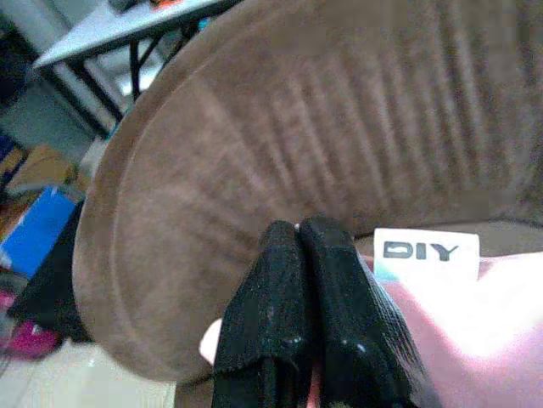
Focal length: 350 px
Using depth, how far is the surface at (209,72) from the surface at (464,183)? 383 mm.
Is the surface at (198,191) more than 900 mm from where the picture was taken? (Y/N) N.
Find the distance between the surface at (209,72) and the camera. 473 mm.
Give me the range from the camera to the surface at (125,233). 494 mm.
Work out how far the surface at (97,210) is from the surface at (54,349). 1039 mm.
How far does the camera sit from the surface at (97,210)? 501 mm.
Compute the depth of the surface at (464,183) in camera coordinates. 481 mm.
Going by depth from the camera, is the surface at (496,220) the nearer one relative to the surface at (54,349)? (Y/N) Y.
